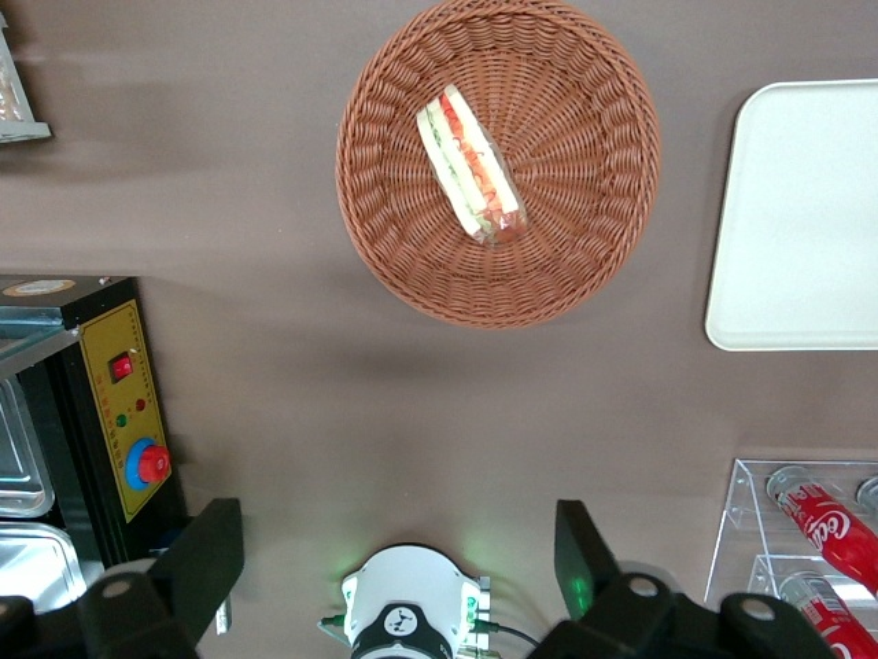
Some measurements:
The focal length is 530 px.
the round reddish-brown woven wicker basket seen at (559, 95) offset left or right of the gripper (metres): right by 0.122
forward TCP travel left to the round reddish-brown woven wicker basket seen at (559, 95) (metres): 0.368
